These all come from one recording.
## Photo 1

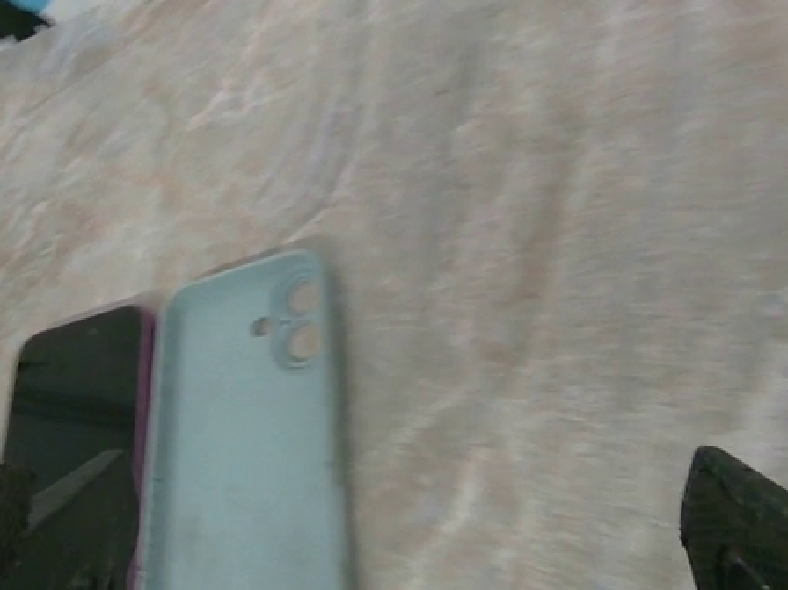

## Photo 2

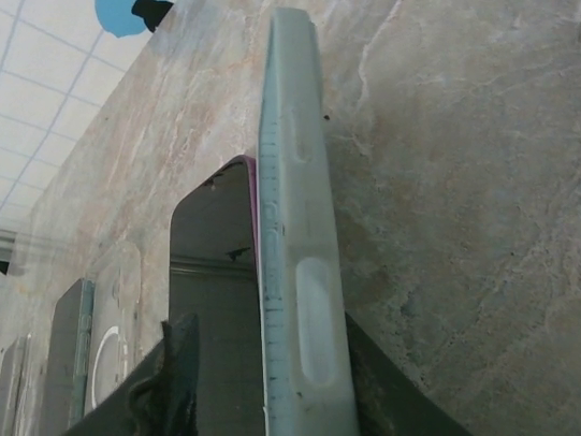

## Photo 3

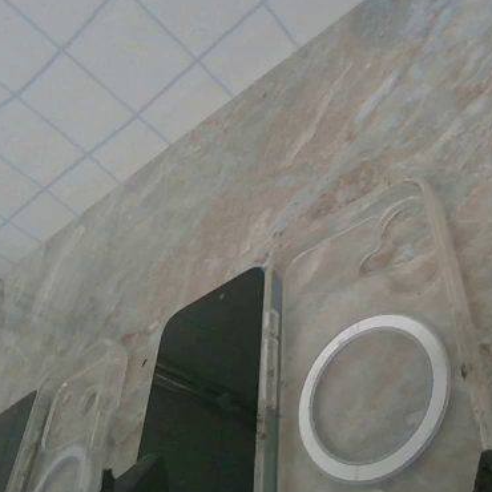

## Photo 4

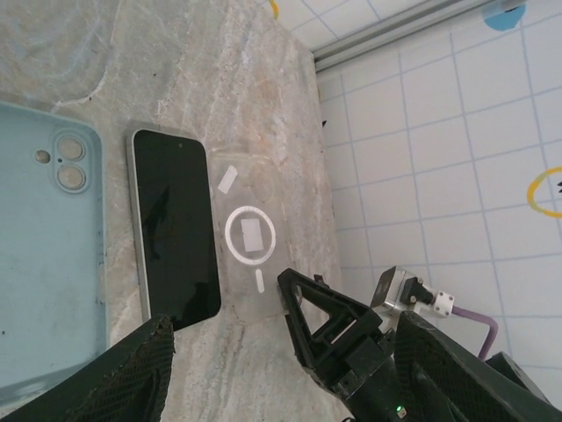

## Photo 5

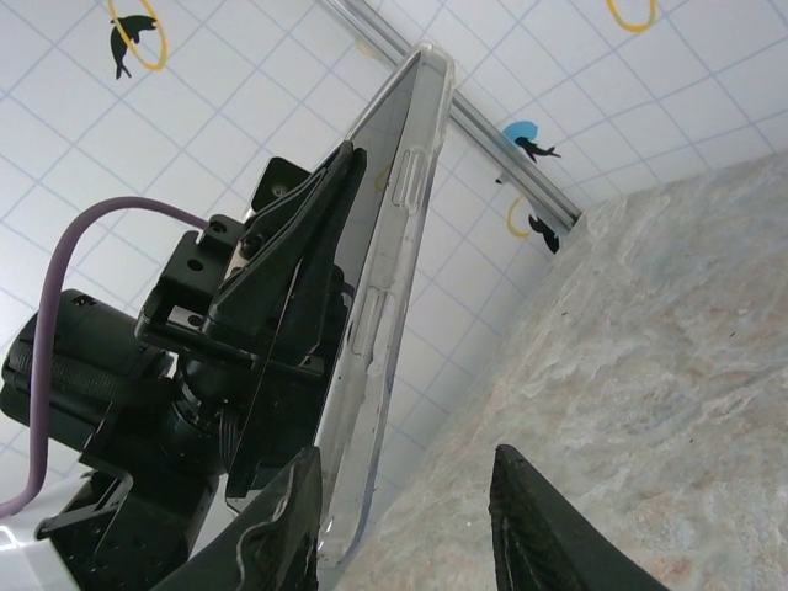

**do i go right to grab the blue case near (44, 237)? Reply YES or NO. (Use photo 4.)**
NO

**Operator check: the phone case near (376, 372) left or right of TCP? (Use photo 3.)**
Right!

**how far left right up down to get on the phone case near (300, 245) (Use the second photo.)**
It needs 0.7 centimeters right and 2.6 centimeters up.

